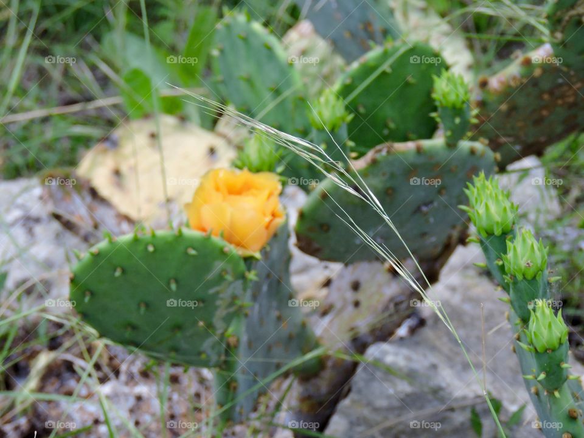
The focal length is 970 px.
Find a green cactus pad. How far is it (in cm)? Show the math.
Pixel: (270, 323)
Edge pixels: (241, 418), (286, 225)
Span in the image = √((286 − 241)² + (418 − 225)²) = 198 px
Actual span ≈ 14.8 cm
Depth = focal length × actual span ÷ span in the image = 970 × 14.8 ÷ 198 = 72.5 cm
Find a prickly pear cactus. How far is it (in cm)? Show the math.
Pixel: (400, 194)
Edge pixels: (298, 244), (493, 160)
Span in the image = √((493 − 298)² + (244 − 160)²) = 212 px
Actual span ≈ 15.3 cm
Depth = focal length × actual span ÷ span in the image = 970 × 15.3 ÷ 212 = 70.0 cm
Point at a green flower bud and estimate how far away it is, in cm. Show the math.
Pixel: (490, 207)
Edge pixels: (474, 177), (503, 233)
Span in the image = √((503 − 474)² + (233 − 177)²) = 63 px
Actual span ≈ 3.7 cm
Depth = focal length × actual span ÷ span in the image = 970 × 3.7 ÷ 63 = 57.0 cm
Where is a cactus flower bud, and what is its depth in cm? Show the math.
Pixel: (237, 207)
Edge pixels: (193, 199), (283, 215)
Span in the image = √((283 − 193)² + (215 − 199)²) = 91 px
Actual span ≈ 6.1 cm
Depth = focal length × actual span ÷ span in the image = 970 × 6.1 ÷ 91 = 65.0 cm
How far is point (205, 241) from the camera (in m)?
0.617
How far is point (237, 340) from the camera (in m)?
0.689
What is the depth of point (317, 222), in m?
0.706
